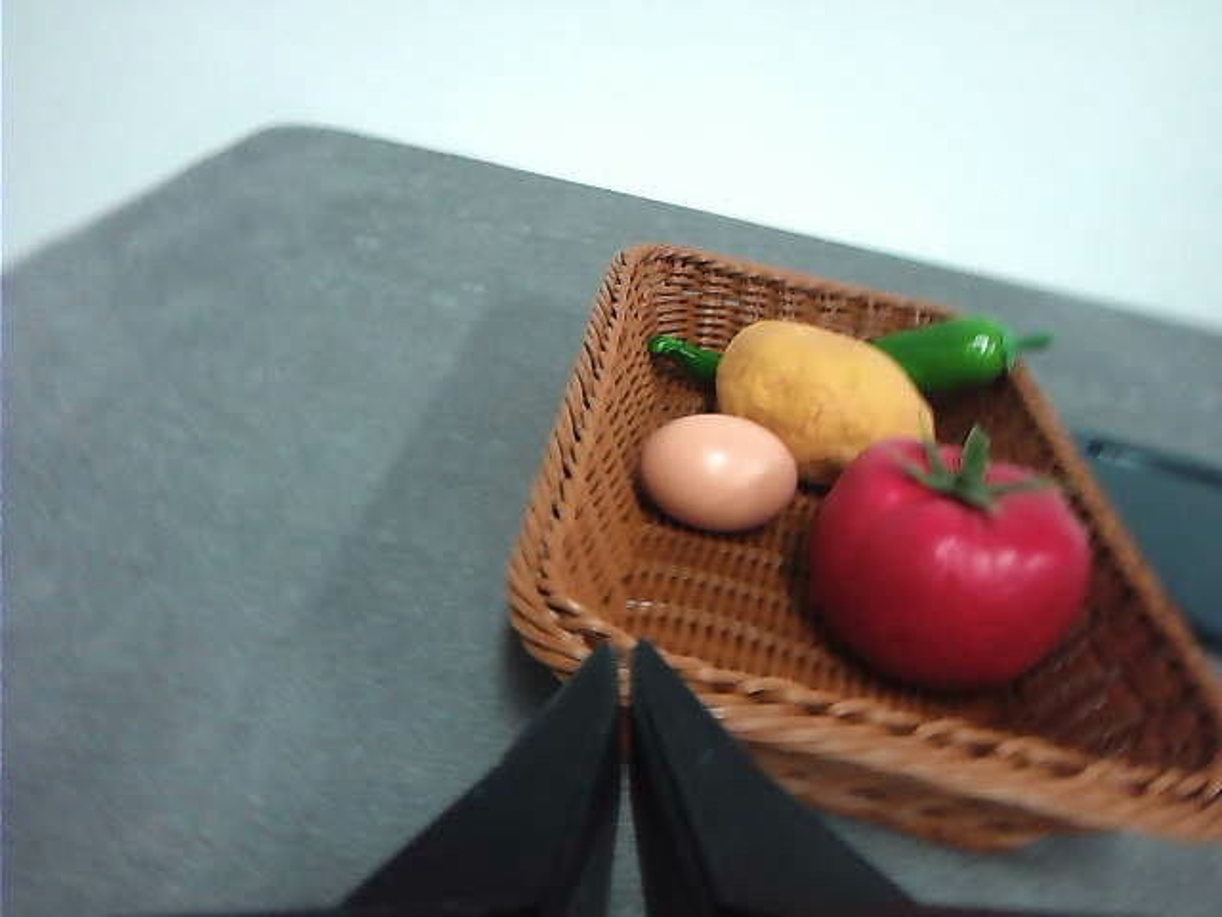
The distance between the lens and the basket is 0.292m.
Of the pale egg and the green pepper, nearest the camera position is the pale egg.
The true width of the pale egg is 0.060m.
